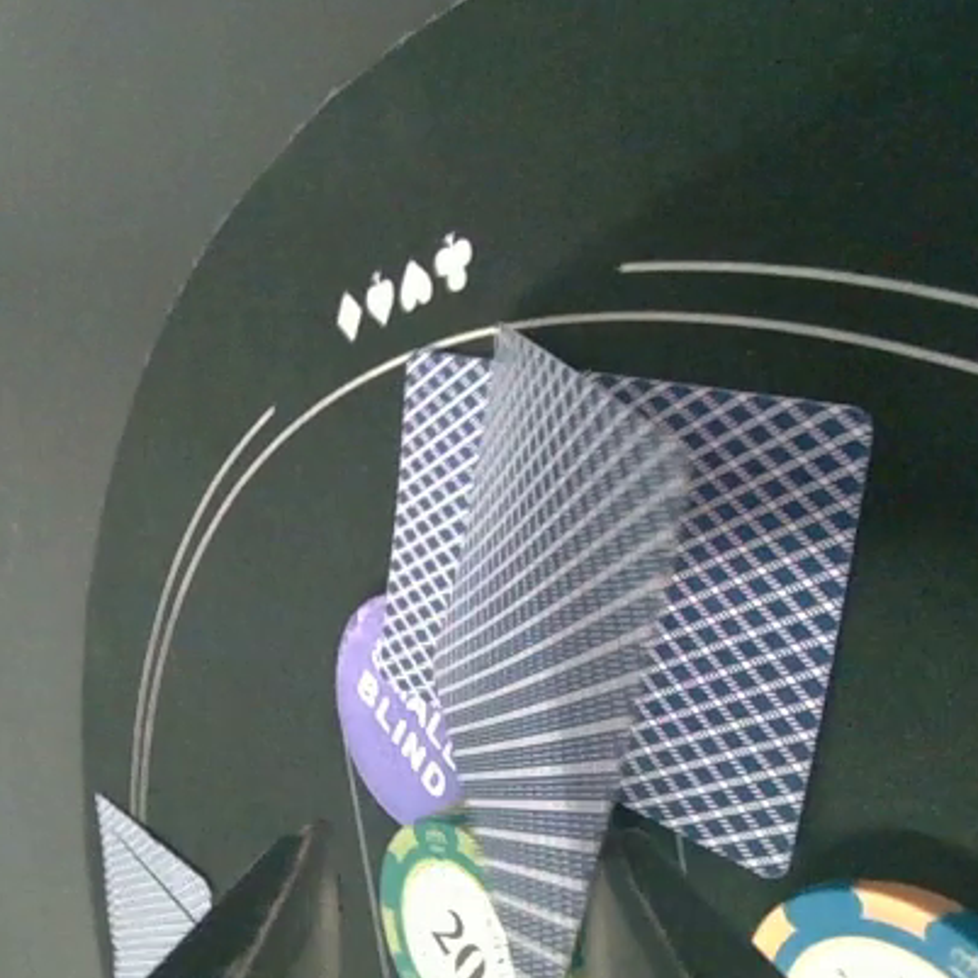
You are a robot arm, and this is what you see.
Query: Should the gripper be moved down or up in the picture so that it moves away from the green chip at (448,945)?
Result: up
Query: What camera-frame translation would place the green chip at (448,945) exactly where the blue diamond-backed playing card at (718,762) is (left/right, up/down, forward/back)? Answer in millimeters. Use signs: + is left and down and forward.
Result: -37, -33, -18
